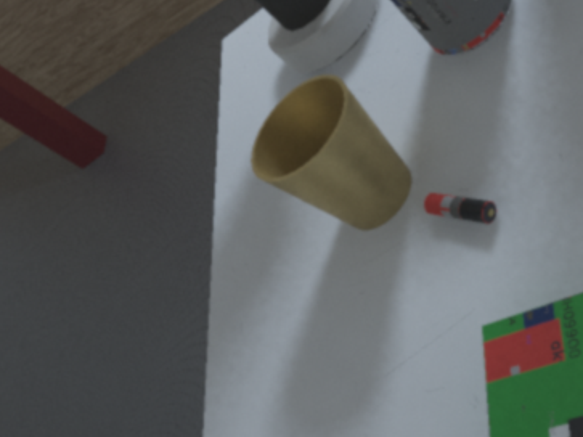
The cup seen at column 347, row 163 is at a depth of 47.0 centimeters.
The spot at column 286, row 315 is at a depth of 54.2 centimeters.
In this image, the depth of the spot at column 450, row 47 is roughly 54.6 centimeters.
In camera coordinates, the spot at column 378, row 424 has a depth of 43.3 centimeters.
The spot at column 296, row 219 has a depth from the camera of 59.4 centimeters.
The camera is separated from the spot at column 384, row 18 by 65.6 centimeters.
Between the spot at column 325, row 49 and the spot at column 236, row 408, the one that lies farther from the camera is the spot at column 325, row 49.
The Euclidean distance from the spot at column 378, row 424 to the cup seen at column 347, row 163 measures 16.0 centimeters.
